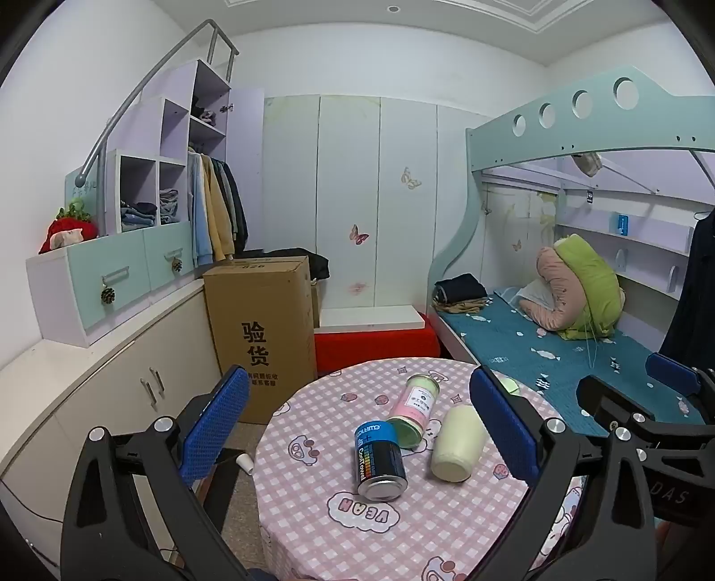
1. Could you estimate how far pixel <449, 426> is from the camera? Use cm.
around 35.8 cm
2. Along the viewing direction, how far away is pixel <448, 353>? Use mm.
around 1662 mm
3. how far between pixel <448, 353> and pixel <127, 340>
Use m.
around 1.666 m
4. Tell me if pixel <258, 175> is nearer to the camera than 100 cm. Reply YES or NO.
NO
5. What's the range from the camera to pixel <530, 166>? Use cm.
around 129.4 cm
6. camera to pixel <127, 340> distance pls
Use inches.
around 23.1 in
